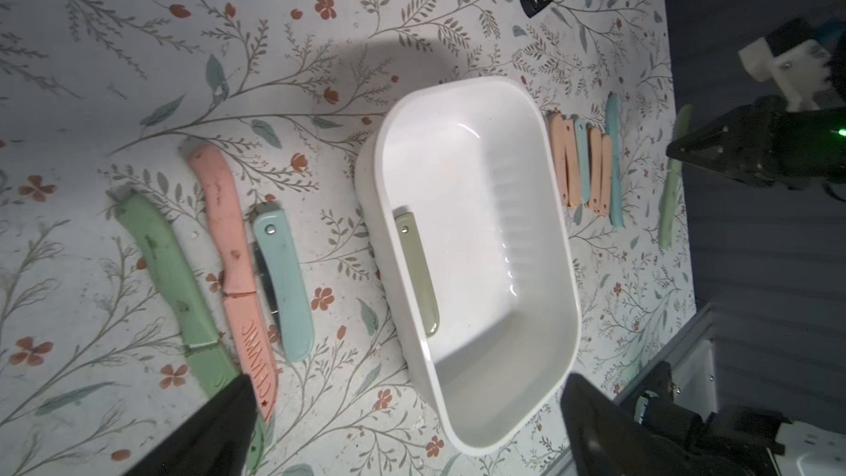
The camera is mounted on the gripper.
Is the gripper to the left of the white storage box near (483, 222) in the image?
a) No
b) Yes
b
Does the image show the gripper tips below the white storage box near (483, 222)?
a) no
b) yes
b
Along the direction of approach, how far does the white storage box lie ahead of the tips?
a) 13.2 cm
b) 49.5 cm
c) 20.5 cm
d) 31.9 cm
c
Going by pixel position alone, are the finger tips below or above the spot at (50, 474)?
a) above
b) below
a
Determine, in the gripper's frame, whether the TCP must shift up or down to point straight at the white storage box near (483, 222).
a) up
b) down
b
